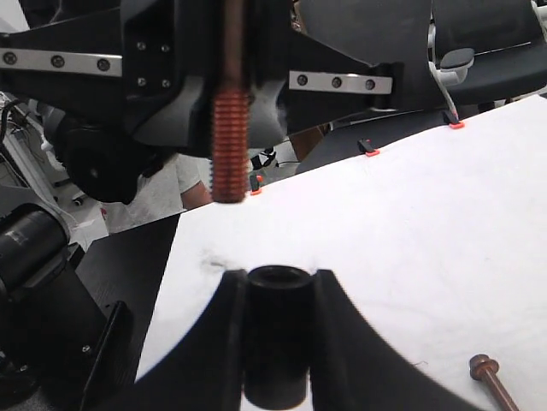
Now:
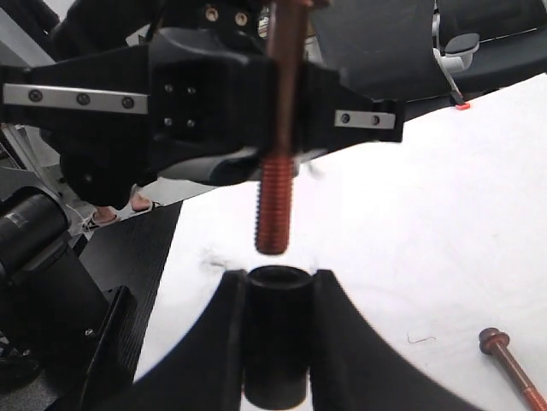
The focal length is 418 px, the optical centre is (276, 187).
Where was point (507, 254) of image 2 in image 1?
[498, 279]
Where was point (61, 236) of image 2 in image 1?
[60, 252]
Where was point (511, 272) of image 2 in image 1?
[501, 298]
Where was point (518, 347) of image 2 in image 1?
[506, 374]
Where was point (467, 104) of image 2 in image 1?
[462, 123]
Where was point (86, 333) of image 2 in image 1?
[84, 350]
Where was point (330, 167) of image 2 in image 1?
[326, 184]
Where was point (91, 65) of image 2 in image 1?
moved
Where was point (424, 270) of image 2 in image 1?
[417, 292]
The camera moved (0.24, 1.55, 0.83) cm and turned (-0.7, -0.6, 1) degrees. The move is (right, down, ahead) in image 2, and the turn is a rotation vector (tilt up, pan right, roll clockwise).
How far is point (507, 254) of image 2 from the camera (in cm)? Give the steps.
In image 1: (498, 279)
Lens distortion: small
With the camera's turn undone = (498, 279) rotated by (0.7, 0.6, -1) degrees = (505, 270)
Parallax in y = 270 - 254 = 16 px
Pixels from centre = 270 - 187 = 83 px
Depth = (focal length * move down - pixels from centre * move ahead) / parallax = (418 * 1.55 - 83 * 0.83) / 16 = (647.9 - 68.89) / 16 = 579.01 / 16 = 36.2 cm
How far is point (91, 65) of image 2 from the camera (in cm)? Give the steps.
In image 1: it moved, so can't triangulate
Depth by eye: about 13.6 cm
